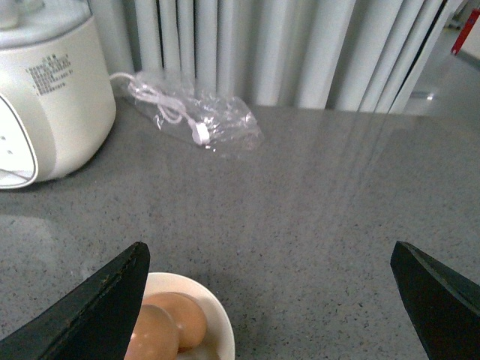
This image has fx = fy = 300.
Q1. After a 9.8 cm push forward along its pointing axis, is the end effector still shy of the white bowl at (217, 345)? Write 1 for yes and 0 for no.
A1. 0

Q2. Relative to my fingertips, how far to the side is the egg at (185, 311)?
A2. Just about 5.0 cm left.

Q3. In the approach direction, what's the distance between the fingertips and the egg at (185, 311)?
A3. 7.0 cm ahead.

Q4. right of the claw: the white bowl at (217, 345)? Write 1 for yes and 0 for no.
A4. 0

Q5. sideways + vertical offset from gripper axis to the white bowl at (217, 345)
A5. Shift 2.5 cm left and 14.3 cm down.

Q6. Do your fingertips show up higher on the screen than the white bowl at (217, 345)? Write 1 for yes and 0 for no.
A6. 1.

